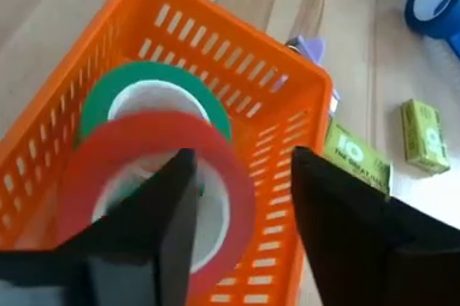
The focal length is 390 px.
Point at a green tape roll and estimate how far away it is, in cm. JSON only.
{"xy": [146, 86], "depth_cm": 15.9}
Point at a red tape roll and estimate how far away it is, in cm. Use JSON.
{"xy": [148, 134], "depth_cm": 11.0}
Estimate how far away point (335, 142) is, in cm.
24.1
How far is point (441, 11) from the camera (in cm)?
34.0
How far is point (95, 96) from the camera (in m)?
0.15
